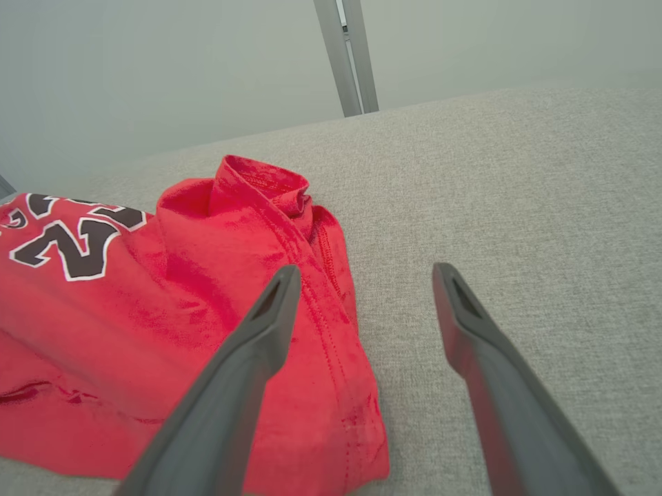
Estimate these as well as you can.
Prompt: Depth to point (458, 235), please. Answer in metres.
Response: 0.208m.

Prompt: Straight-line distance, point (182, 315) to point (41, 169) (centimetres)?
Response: 102.8cm.

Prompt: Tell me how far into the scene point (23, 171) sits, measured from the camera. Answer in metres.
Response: 0.931m.

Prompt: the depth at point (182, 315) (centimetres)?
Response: 18.9cm.

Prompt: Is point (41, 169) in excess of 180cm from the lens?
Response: Nope.

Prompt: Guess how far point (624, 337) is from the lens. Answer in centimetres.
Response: 14.2cm.

